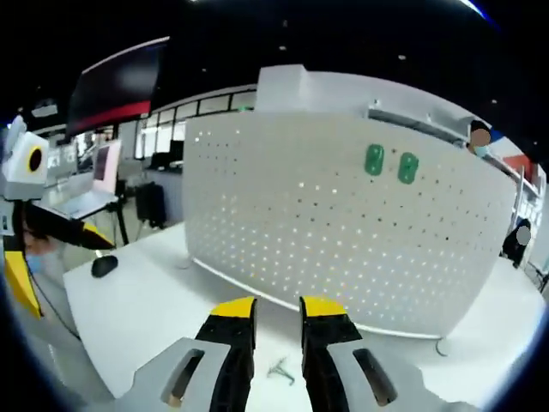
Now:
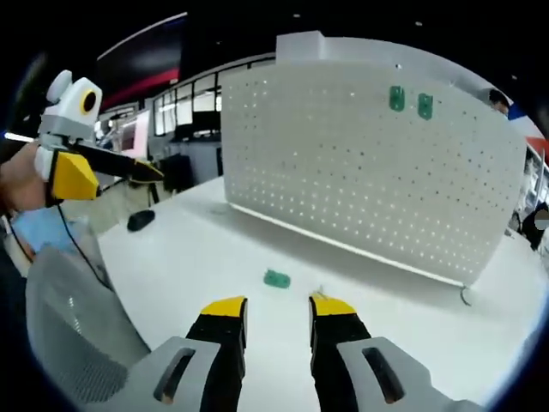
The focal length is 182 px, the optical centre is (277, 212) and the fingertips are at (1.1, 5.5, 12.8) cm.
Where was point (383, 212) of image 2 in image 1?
[354, 270]
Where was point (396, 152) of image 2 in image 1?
[369, 219]
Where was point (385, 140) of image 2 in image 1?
[359, 203]
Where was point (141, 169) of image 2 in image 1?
[89, 236]
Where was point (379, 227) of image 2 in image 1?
[350, 285]
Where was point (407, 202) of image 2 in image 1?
[383, 260]
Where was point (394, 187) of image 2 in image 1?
[368, 246]
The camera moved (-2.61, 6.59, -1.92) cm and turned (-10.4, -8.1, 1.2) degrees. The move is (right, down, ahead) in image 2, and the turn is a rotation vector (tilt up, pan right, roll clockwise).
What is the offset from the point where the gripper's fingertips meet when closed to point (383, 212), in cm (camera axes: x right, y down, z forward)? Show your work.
Match in image 1: (354, 270)
Lens distortion: too large to triangulate
Depth by eye ≈ 29.9 cm
Right of the camera ≈ 19.6 cm
Down from the camera ≈ 0.0 cm
From the fingertips = (right, down, depth) - fingertips = (19.6, 0.0, 29.9) - (1.1, 5.5, 12.8) = (18.5, -5.5, 17.1) cm
Between the fingers? no
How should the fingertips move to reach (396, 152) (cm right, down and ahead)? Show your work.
Match in image 1: (369, 219)
Lens distortion: too large to triangulate
Depth by eye ≈ 24.3 cm
Right of the camera ≈ 19.7 cm
Down from the camera ≈ -9.9 cm
From the fingertips = (right, down, depth) - fingertips = (19.7, -9.9, 24.3) - (1.1, 5.5, 12.8) = (18.6, -15.4, 11.5) cm
Between the fingers? no
